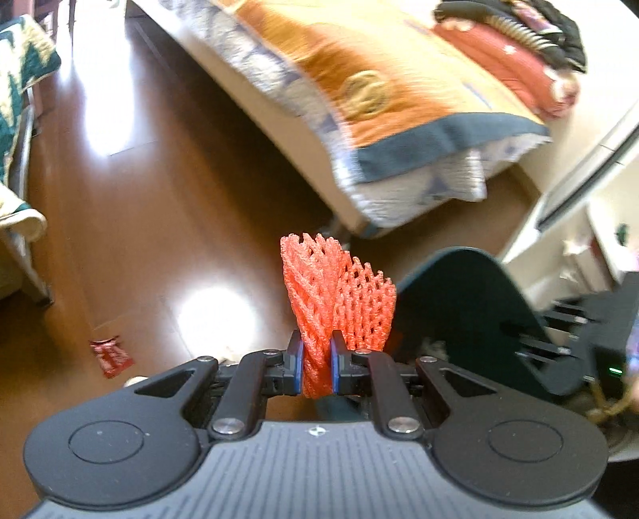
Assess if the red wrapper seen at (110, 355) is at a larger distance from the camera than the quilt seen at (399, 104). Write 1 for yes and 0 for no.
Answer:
1
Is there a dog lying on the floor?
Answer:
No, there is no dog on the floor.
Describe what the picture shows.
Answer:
A dark gripper holds a piece of orange-red netting above a shiny brown floor, with a bed covered in orange and patterned bedding behind it and a small red wrapper on the floor to the left.
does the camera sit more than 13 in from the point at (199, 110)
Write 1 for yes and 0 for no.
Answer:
1
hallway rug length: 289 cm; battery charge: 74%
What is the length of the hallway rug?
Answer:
289 cm
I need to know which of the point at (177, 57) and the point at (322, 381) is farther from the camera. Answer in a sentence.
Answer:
Measured from the camera, the farther of the point at (177, 57) and the point at (322, 381) is the point at (177, 57).
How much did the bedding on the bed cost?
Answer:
The photo doesn't show what the bedding cost, so I can't tell.
